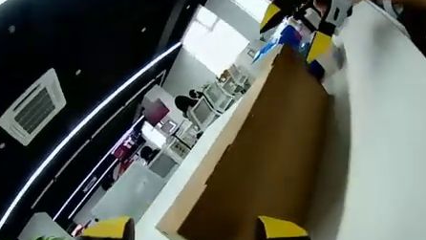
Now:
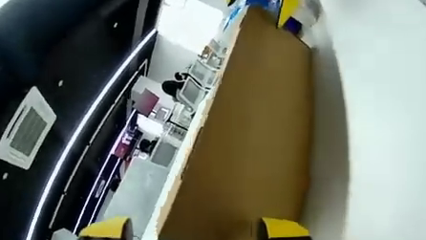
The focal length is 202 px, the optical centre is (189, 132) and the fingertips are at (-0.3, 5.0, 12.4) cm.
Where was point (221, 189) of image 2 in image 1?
[232, 204]
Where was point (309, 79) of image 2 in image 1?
[323, 124]
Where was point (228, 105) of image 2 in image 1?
[253, 131]
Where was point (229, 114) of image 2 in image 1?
[252, 139]
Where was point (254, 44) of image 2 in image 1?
[281, 84]
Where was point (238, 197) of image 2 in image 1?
[245, 209]
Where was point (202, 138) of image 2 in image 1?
[227, 153]
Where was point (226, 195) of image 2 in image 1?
[235, 210]
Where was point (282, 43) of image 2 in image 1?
[306, 86]
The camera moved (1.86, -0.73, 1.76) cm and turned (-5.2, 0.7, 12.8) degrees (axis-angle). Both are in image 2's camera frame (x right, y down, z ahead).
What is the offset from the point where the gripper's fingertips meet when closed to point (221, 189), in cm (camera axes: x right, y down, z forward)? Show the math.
Same point in image 1: (232, 204)
Lens distortion: too large to triangulate
Estimated depth ≈ 13.1 cm
Right of the camera = (x - centre x) * depth / focal length = (221 - 189) * 13.1 / 202 = 2.1 cm
Down from the camera = (y - centre y) * depth / focal length = (189 - 132) * 13.1 / 202 = 3.7 cm
From the fingertips = (right, down, depth) - fingertips = (2.1, 3.7, 13.1) - (-0.3, 5.0, 12.4) = (2.4, -1.3, 0.7) cm
Between the fingers? maybe
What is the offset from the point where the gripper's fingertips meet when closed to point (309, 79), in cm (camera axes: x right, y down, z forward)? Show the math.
Same point in image 1: (323, 124)
Lens distortion: too large to triangulate
Estimated depth ≈ 21.2 cm
Right of the camera ≈ 14.9 cm
Down from the camera ≈ -6.6 cm
From the fingertips = (right, down, depth) - fingertips = (14.9, -6.6, 21.2) - (-0.3, 5.0, 12.4) = (15.2, -11.6, 8.8) cm
Between the fingers? no
